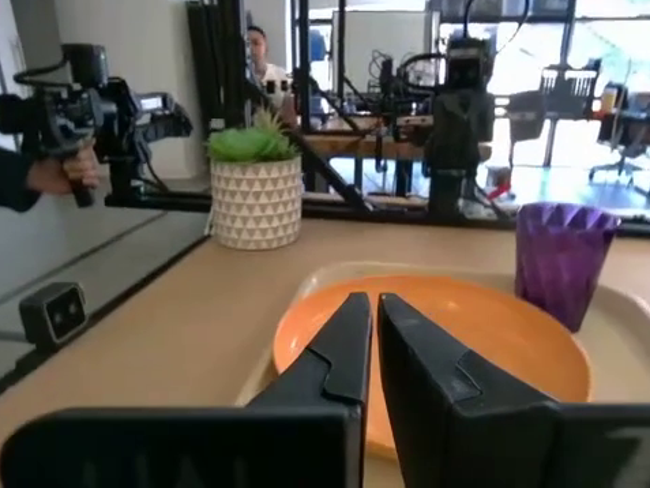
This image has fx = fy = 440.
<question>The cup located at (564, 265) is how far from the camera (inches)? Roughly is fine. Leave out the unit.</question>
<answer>16</answer>
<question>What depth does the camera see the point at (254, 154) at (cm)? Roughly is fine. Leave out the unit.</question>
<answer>63</answer>
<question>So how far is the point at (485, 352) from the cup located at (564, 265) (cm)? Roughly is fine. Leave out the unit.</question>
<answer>11</answer>
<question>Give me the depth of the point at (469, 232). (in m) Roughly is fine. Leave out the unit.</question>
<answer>0.73</answer>
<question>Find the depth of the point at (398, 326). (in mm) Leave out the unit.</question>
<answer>85</answer>
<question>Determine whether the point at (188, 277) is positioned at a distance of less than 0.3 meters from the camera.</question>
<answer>no</answer>
